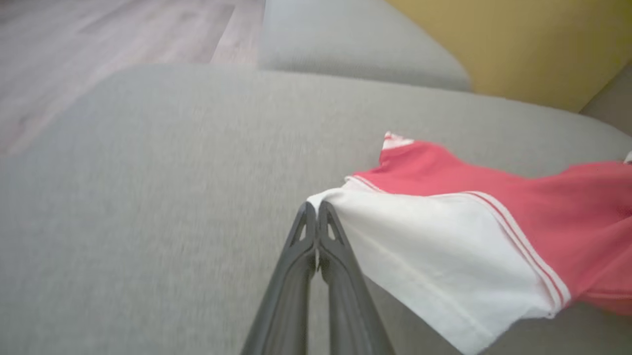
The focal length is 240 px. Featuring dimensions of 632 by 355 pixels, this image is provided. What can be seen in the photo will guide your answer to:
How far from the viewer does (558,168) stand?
0.979ft

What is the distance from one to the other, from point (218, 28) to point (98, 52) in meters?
0.689

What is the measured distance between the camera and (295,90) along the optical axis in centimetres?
33.5

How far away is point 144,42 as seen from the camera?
1.212 metres

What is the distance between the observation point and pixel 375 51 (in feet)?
1.896

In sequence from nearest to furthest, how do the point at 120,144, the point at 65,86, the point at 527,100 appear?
the point at 120,144 → the point at 527,100 → the point at 65,86

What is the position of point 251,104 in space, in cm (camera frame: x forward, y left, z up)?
(29.6, 8.0, 10.4)

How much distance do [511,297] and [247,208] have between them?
18.0cm

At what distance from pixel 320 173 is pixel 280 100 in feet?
0.453

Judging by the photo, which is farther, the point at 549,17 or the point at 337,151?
the point at 549,17

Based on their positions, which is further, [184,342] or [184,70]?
[184,70]

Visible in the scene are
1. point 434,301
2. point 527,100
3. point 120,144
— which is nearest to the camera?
point 434,301

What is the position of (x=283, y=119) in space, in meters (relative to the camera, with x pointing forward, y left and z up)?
(0.281, 0.039, 0.081)

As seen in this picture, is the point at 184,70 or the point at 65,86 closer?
the point at 184,70

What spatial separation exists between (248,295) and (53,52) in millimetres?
1616

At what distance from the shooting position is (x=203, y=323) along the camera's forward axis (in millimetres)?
145

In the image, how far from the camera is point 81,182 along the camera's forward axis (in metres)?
0.195

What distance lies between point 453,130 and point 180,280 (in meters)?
0.346

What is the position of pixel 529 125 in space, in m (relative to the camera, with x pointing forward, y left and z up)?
(0.370, -0.339, 0.100)

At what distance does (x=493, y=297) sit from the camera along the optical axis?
12.5cm

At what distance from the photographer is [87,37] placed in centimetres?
116.2

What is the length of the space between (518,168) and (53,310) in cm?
44.0

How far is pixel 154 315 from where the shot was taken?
14.3 centimetres
